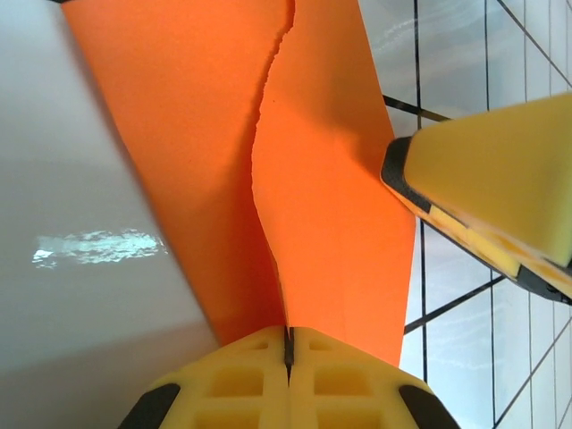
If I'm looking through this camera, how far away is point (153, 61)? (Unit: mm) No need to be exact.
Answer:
Roughly 80 millimeters.
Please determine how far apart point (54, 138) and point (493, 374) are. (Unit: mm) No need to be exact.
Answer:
Roughly 286 millimeters.
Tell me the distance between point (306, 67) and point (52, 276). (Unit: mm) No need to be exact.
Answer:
Roughly 90 millimeters.
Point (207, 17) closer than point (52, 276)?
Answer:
No.
